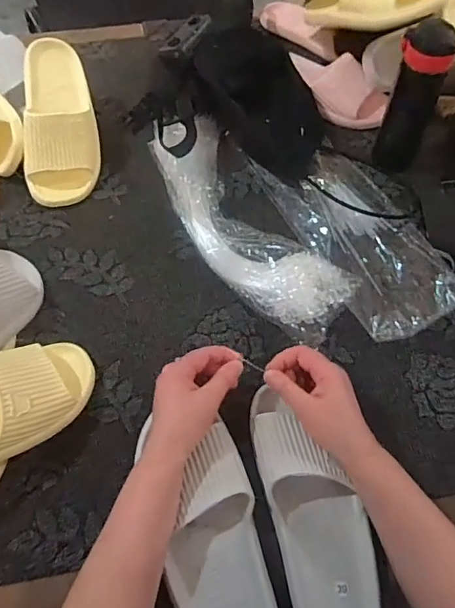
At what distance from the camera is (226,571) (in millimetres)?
491

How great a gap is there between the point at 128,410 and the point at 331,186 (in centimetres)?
43.2

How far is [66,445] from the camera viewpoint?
56.0 centimetres

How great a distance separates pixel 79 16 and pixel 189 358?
139.4 centimetres

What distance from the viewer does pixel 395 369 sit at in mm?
601

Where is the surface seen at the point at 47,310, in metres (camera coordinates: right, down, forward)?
(-0.234, 0.008, 0.651)

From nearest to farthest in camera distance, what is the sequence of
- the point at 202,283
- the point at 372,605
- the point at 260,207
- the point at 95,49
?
the point at 372,605 < the point at 202,283 < the point at 260,207 < the point at 95,49

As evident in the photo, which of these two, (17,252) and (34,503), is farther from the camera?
(17,252)

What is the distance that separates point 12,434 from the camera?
501mm

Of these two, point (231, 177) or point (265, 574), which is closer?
point (265, 574)

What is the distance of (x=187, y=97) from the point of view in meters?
0.739

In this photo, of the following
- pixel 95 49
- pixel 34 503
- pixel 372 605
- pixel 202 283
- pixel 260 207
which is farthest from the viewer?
pixel 95 49

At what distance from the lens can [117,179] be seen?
2.502 ft

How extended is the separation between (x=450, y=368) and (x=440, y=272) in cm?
12.7

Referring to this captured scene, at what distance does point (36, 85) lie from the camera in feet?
2.314

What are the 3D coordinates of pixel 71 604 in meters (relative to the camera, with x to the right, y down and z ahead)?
(-0.131, 0.252, 0.437)

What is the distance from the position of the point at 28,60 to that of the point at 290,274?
1.649 ft

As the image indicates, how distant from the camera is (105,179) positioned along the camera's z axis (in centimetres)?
76.4

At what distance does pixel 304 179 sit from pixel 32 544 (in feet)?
1.886

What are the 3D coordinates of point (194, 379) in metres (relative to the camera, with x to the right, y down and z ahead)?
(-0.033, 0.076, 0.508)

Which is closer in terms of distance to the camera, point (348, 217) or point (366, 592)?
point (366, 592)

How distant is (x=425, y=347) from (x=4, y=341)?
19.86 inches

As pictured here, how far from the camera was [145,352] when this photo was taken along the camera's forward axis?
0.622m
